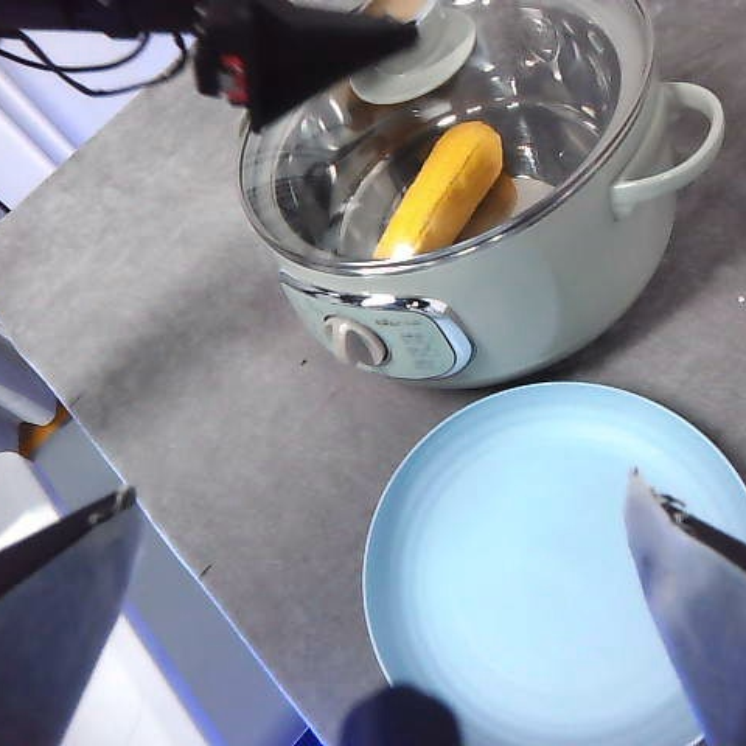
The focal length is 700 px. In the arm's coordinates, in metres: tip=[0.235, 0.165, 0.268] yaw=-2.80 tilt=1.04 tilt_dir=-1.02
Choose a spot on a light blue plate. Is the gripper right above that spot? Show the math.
Light blue plate: pixel (507, 610)
Where the gripper would land: (559, 734)
Error right in the image ≈ -0.018 m
Error up in the image ≈ 0.059 m
Image right, in the arm's axes = (cos(yaw), sin(yaw)) = (cos(-2.80), sin(-2.80)) = (-0.942, -0.335)
Image up, in the arm's axes = (-sin(yaw), cos(yaw)) = (0.335, -0.942)
Move = error right · image right + error up · image up = -0.018 · (-0.942, -0.335) + 0.059 · (0.335, -0.942) = (0.037, -0.050) m
Target = tip + move = (0.235, 0.165) + (0.037, -0.050) = (0.272, 0.115) m
Distance to move = √(0.037² + (-0.050)²) = 0.062 m
Lined up (within 0.02 m)? 0.062 ≥ 0.02, so no
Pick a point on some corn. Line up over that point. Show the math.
Corn: pixel (462, 167)
Where the gripper would land: (559, 734)
Error right in the image ≈ -0.008 m
Error up in the image ≈ 0.302 m
Image right, in the arm's axes = (cos(yaw), sin(yaw)) = (cos(-2.80), sin(-2.80)) = (-0.942, -0.335)
Image up, in the arm's axes = (-sin(yaw), cos(yaw)) = (0.335, -0.942)
Move = error right · image right + error up · image up = -0.008 · (-0.942, -0.335) + 0.302 · (0.335, -0.942) = (0.109, -0.282) m
Target = tip + move = (0.235, 0.165) + (0.109, -0.282) = (0.344, -0.117) m
Distance to move = √(0.109² + (-0.282)²) = 0.302 m
Lined up already (within 0.02 m)? 0.302 ≥ 0.02, so no
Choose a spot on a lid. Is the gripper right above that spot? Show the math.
Lid: pixel (552, 73)
Where the gripper would land: (559, 734)
Error right in the image ≈ 0.055 m
Error up in the image ≈ 0.347 m
Image right, in the arm's axes = (cos(yaw), sin(yaw)) = (cos(-2.80), sin(-2.80)) = (-0.942, -0.335)
Image up, in the arm's axes = (-sin(yaw), cos(yaw)) = (0.335, -0.942)
Move = error right · image right + error up · image up = 0.055 · (-0.942, -0.335) + 0.347 · (0.335, -0.942) = (0.064, -0.345) m
Target = tip + move = (0.235, 0.165) + (0.064, -0.345) = (0.299, -0.180) m
Distance to move = √(0.064² + (-0.345)²) = 0.351 m
Lined up (within 0.02 m)? 0.351 ≥ 0.02, so no
